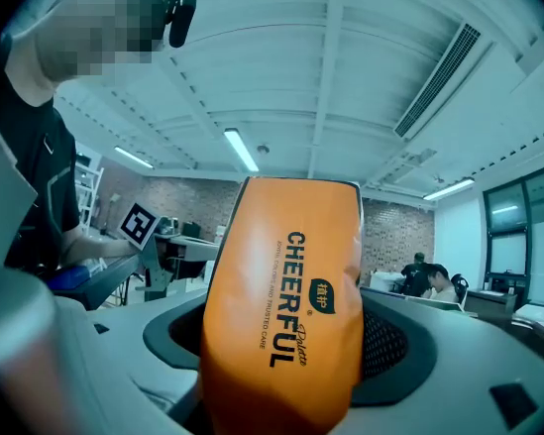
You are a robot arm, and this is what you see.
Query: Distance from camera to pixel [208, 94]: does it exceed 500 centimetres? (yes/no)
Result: No
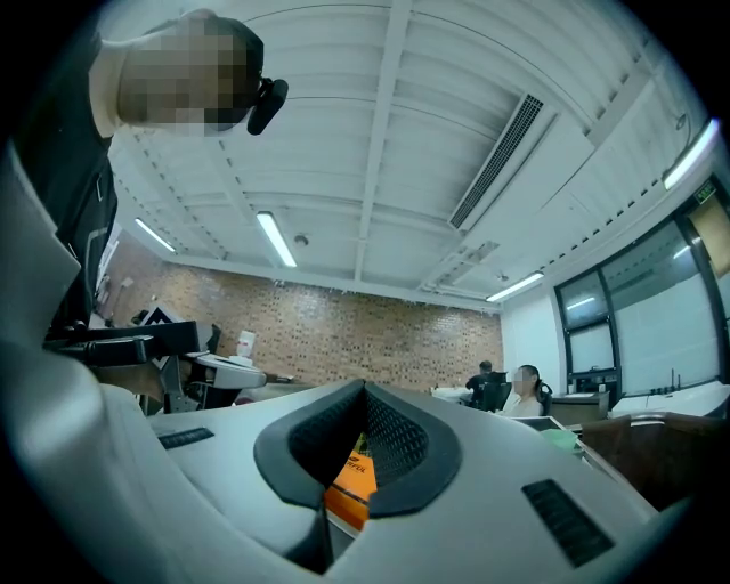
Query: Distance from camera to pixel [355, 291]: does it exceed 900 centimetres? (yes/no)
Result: No
